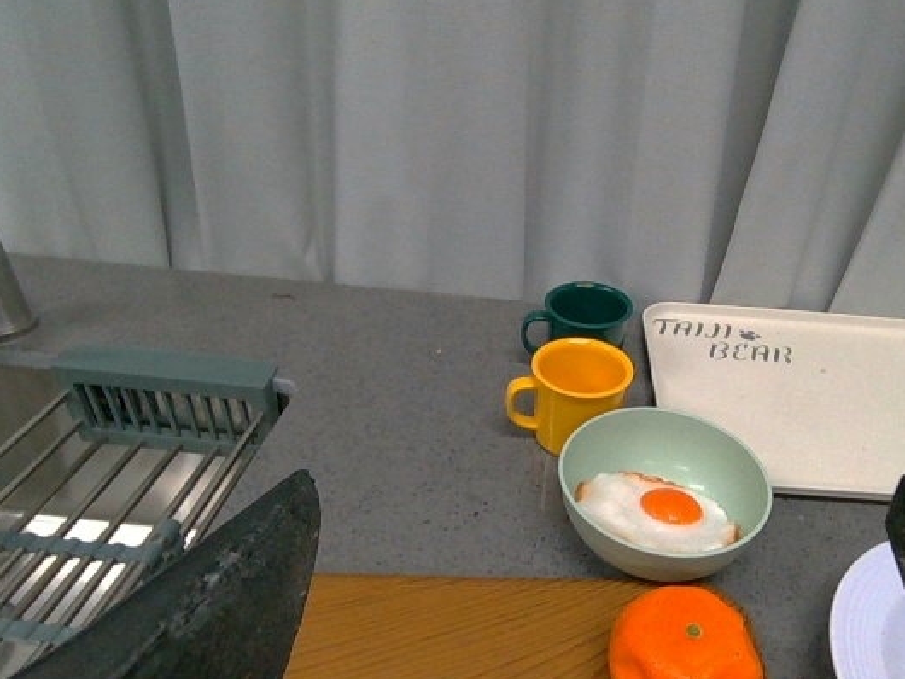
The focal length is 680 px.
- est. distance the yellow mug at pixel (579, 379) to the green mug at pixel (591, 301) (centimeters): 11
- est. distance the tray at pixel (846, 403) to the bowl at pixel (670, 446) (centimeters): 22
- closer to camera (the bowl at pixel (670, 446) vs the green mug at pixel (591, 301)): bowl
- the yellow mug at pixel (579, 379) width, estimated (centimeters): 9
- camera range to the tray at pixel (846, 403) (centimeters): 60
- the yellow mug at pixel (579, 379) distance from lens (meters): 0.53
